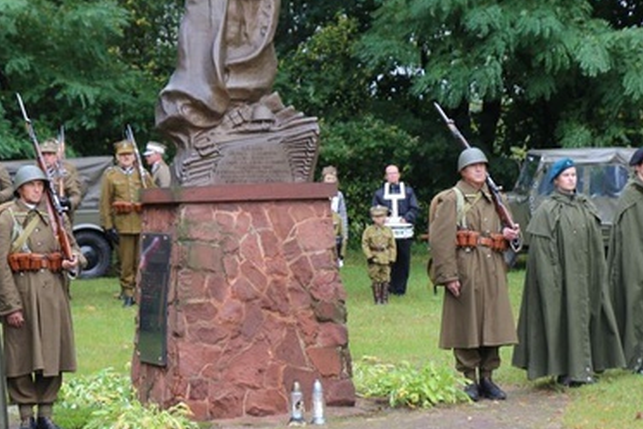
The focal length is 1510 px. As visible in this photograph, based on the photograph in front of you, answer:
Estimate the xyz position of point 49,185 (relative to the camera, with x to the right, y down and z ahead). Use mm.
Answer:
(-1988, -213, 10953)

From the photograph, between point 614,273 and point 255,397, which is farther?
point 614,273

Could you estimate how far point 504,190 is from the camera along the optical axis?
96.9 ft

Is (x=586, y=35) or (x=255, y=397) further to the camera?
(x=586, y=35)

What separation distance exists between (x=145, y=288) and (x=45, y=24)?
14.2m

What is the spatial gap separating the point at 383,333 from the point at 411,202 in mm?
4243

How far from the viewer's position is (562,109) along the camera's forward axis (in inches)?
1145

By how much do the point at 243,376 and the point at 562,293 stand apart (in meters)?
3.13

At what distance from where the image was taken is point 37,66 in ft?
83.5

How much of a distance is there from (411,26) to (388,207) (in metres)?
8.06

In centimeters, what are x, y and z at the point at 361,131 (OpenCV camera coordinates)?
(77, -161, 2940)

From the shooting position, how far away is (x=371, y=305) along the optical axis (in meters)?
19.5

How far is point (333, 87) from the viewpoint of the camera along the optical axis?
3012cm

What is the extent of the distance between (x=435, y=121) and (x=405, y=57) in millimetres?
3837

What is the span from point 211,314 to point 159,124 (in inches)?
66.1

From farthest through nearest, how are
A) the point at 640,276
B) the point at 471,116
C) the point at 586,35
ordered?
the point at 471,116 → the point at 586,35 → the point at 640,276

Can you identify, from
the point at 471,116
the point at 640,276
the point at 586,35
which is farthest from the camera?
the point at 471,116

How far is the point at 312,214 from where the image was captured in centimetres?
1173

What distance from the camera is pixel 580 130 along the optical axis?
27.4 meters

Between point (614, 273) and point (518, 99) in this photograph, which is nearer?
point (614, 273)

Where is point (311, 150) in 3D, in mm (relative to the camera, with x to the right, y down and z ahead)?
(-83, -509, 12064)

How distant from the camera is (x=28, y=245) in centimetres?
1081

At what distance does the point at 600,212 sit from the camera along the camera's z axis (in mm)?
23204
